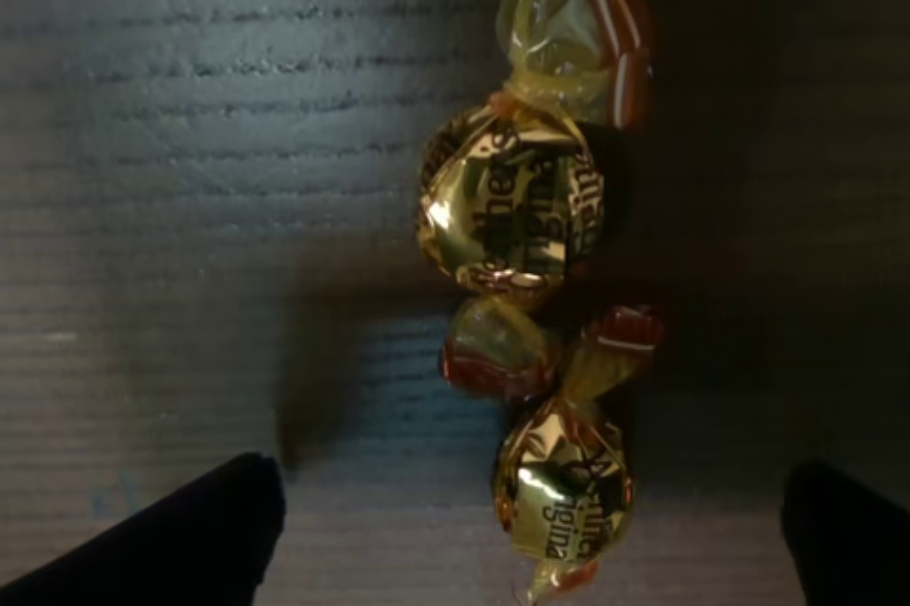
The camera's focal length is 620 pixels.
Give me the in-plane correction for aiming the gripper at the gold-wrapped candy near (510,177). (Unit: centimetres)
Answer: 0.3 centimetres to the left and 5.0 centimetres up
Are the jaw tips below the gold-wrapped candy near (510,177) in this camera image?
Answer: yes
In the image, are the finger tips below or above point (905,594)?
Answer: above
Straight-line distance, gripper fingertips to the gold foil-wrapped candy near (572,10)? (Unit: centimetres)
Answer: 6.7 centimetres
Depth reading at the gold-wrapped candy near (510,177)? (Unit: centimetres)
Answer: 7.1 centimetres
